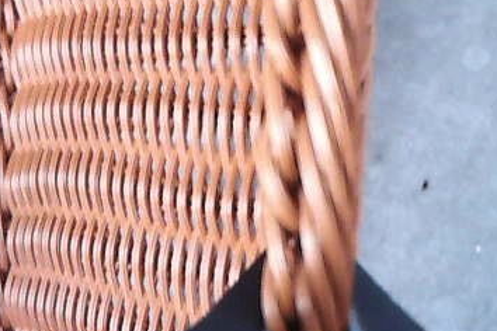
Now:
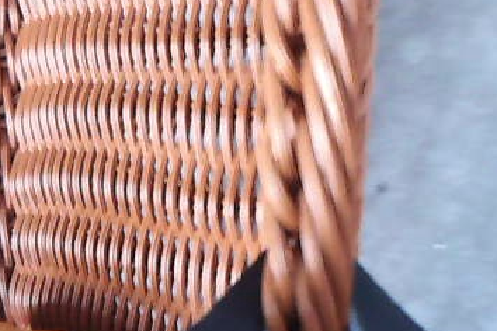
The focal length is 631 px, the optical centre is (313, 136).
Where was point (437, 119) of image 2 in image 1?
[491, 128]
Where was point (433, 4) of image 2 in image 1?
out of view
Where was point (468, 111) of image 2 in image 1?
out of view
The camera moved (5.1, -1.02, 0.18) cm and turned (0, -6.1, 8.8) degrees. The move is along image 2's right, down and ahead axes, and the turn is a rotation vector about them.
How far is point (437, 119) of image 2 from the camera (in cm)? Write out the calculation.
In image 1: (491, 128)
Lens distortion: small
With the camera's turn undone = (491, 128) rotated by (0, 6.1, -8.8) degrees = (562, 94)
Shift in x = 562 - 437 = 125 px
Pixels from centre = 562 - 313 = 249 px
Depth = (focal length * move right - pixels from centre * move ahead) / shift = (631 * 5.1 - 249 * 0.18) / 125 = (3218.1 - 44.82) / 125 = 3173.28 / 125 = 25.4 cm
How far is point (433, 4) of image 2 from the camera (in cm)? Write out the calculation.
In image 1: out of view, so can't triangulate
Depth by eye: about 25.8 cm
